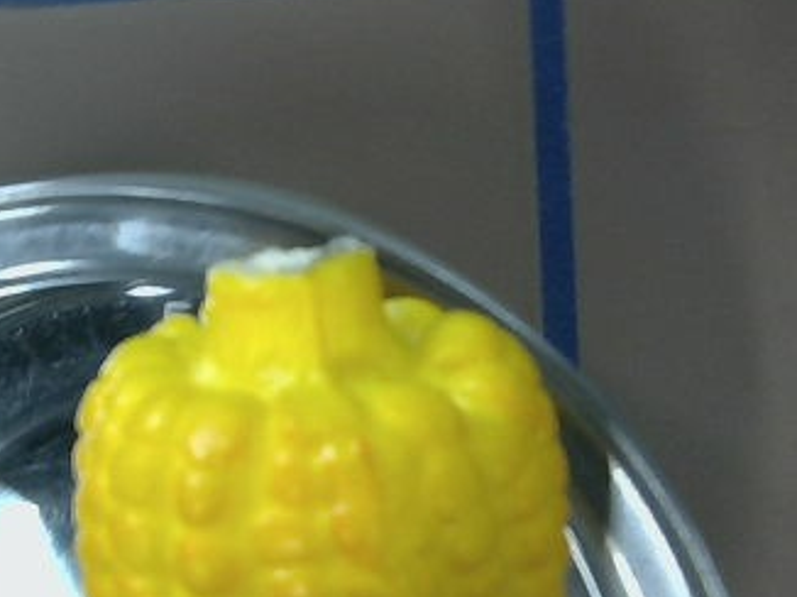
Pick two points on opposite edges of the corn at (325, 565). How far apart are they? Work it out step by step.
Physical size ≈ 4.8 cm
Endpoints: (79, 565), (568, 565)
Size in the image = 568 - 79 = 489 px
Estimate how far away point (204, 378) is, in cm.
10.9
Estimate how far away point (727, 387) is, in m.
0.335
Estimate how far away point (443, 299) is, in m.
0.243
